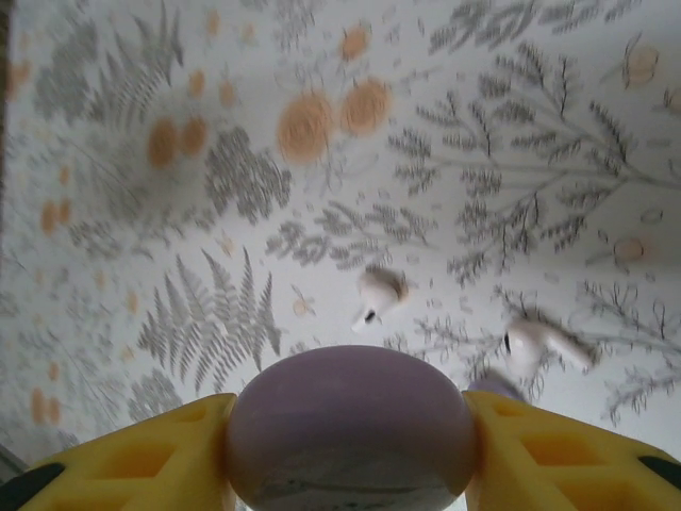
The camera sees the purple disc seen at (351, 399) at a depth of 0.07 meters.
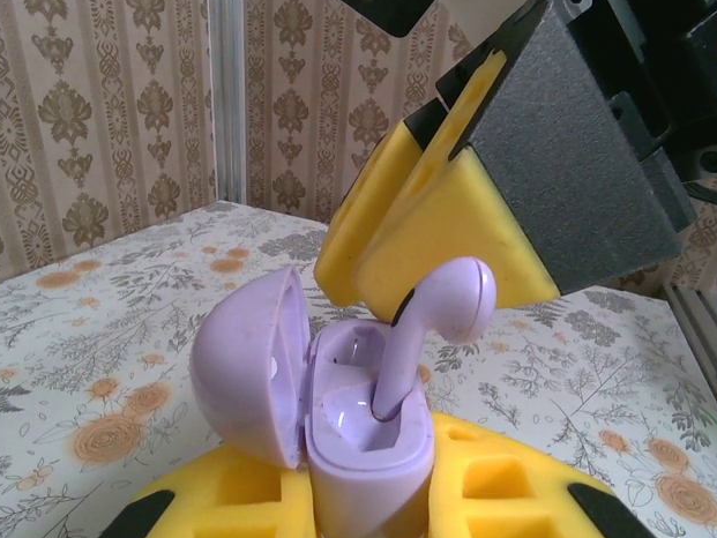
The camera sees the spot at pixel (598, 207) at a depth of 0.09 meters.
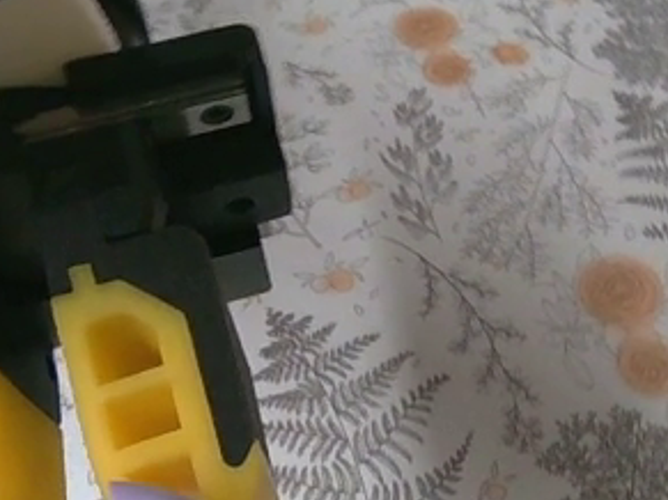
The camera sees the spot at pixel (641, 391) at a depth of 0.38 meters.
